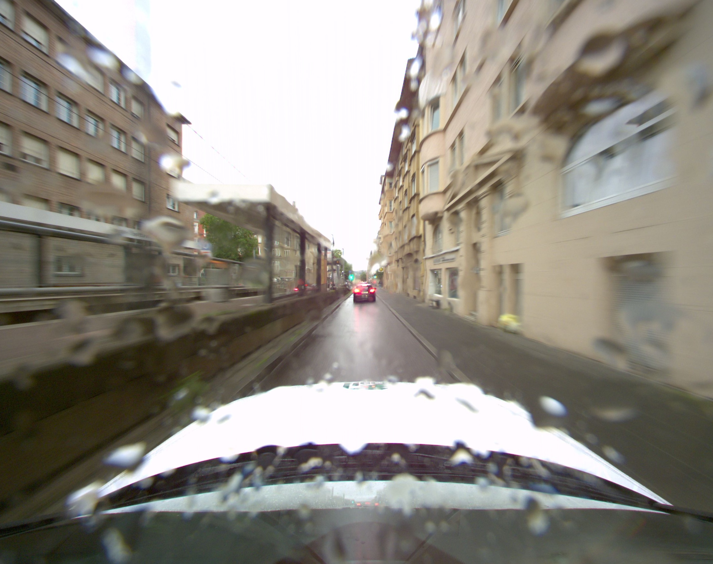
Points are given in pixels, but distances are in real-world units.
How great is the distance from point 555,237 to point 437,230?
10026 mm

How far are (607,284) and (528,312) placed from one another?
217cm

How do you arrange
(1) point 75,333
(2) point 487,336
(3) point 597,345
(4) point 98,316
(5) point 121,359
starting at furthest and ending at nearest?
(2) point 487,336, (3) point 597,345, (4) point 98,316, (1) point 75,333, (5) point 121,359

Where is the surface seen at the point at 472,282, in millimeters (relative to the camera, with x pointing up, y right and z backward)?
(-71, 4302, -10325)

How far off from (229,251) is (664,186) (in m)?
50.8

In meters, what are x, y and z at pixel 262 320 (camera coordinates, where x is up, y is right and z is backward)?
(-0.80, -2.01, -5.40)

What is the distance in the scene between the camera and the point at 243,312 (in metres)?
5.00

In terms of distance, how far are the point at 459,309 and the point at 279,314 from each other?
776 centimetres

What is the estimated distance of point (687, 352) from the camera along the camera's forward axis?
3473 mm

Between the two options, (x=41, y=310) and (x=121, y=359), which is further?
(x=41, y=310)

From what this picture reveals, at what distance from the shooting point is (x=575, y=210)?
5.48 metres

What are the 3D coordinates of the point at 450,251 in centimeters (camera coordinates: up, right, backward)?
(140, 434, -1305)

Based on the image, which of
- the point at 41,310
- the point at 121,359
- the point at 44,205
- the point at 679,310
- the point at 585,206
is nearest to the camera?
the point at 121,359

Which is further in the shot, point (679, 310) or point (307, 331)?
point (307, 331)

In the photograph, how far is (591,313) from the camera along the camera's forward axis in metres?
4.96

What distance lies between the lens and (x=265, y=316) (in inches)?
222

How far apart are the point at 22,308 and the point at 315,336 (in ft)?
28.6

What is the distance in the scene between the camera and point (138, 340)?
2.52m

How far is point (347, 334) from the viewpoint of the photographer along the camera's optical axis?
25.9 ft

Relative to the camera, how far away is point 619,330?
184 inches

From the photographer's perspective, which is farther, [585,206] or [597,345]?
[585,206]

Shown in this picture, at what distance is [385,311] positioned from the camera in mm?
13915

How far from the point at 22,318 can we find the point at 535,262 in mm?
15214
